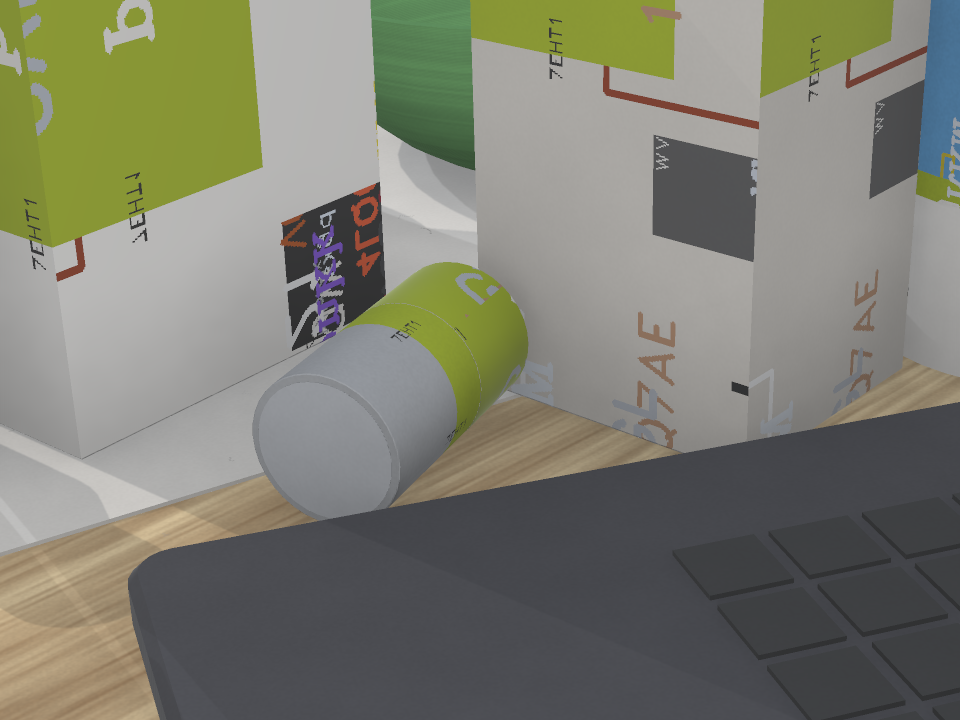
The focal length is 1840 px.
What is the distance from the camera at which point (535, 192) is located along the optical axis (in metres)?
0.389

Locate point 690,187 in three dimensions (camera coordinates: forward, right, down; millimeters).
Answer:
(361, 41, -34)

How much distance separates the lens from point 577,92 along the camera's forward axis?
372 mm

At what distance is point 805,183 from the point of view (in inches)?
14.35

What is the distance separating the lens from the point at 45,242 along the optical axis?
1.220ft

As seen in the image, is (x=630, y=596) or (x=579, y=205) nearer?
(x=630, y=596)

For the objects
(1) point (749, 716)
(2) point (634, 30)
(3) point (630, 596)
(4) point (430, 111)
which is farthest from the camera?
(4) point (430, 111)

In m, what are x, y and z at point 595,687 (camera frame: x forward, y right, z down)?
(0.295, 0.018, 0.052)

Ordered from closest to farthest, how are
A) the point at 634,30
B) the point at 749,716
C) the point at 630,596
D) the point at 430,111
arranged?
1. the point at 749,716
2. the point at 630,596
3. the point at 634,30
4. the point at 430,111

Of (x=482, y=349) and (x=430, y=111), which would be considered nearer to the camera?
(x=482, y=349)

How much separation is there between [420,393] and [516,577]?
5.1 cm

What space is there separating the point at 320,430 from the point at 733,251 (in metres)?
0.088

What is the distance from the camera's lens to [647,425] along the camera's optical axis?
39.1 cm

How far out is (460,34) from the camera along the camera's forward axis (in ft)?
1.595

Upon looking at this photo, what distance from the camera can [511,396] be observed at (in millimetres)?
415

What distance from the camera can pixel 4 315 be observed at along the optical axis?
1.284 feet

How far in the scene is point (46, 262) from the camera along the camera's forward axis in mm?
374

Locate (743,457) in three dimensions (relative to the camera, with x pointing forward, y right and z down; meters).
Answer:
(0.363, 0.052, 0.019)

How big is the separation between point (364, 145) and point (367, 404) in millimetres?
106

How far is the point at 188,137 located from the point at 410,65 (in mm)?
120

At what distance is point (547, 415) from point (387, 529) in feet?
0.250

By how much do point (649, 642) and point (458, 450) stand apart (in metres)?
0.098

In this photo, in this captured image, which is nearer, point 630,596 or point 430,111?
point 630,596
